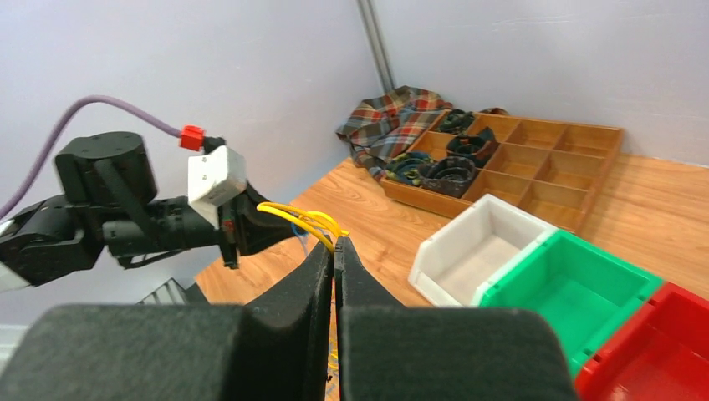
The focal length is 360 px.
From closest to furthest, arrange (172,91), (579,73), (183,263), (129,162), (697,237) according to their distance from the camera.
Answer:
1. (129,162)
2. (697,237)
3. (579,73)
4. (172,91)
5. (183,263)

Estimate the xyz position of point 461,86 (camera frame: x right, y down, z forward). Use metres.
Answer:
(0.255, -0.259, 0.826)

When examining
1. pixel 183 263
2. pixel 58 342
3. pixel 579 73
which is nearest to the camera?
pixel 58 342

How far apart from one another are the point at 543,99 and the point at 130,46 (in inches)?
30.33

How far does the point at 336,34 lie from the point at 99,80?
20.01 inches

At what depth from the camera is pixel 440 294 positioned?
0.499 m

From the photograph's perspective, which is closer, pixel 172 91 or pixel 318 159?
pixel 172 91

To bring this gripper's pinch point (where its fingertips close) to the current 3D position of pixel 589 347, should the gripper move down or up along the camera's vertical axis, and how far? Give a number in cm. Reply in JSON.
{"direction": "down", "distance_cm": 12.9}

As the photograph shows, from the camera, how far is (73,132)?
61.5 cm

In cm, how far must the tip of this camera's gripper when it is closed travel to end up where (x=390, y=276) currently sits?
47.9

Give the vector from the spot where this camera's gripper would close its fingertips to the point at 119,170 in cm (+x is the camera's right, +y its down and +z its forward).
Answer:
(-19.8, -4.5, 16.5)

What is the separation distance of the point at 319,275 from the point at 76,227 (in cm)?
34.5

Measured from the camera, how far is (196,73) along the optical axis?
704 millimetres

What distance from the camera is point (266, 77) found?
0.791 metres

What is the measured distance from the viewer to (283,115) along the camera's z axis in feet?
2.774

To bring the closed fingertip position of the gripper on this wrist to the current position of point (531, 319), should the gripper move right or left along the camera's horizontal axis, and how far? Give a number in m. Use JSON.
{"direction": "right", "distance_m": 0.023}

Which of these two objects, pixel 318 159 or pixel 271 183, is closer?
pixel 271 183

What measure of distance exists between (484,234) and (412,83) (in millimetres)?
511

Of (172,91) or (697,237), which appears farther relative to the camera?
(172,91)

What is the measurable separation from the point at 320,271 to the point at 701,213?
0.646 meters

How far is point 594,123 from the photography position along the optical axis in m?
0.649

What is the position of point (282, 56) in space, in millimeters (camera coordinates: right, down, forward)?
(-154, -317, 799)

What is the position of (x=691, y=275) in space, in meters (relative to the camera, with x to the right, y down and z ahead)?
(0.428, 0.097, 0.449)

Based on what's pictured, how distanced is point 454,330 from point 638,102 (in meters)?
0.727

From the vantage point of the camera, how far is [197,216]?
0.348 metres

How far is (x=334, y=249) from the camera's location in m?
0.128

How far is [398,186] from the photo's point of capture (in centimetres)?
69.2
